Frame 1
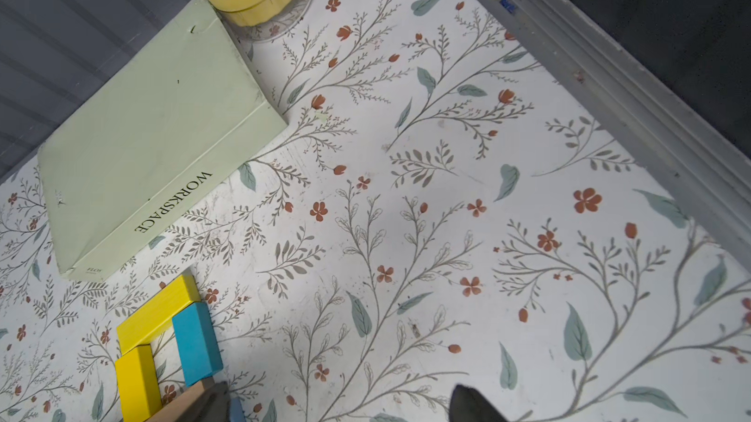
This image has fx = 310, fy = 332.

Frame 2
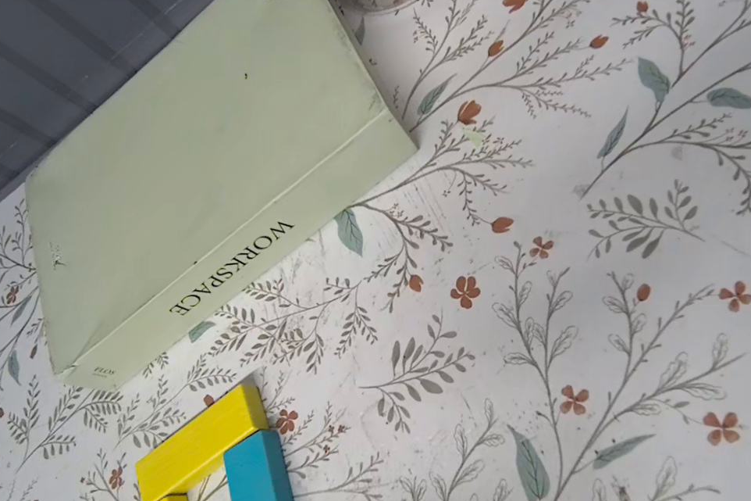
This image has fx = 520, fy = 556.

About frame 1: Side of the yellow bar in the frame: left.
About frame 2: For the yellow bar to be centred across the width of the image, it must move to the right.
